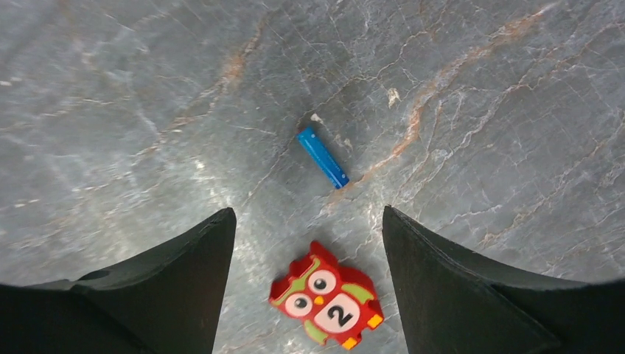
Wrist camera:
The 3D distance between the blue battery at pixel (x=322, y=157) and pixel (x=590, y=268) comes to 20.9 cm.
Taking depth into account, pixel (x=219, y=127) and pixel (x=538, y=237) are 22.6 cm apart.
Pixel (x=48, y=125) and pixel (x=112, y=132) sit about 3.9 cm from each other.
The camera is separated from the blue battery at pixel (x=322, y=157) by 19.2 cm.
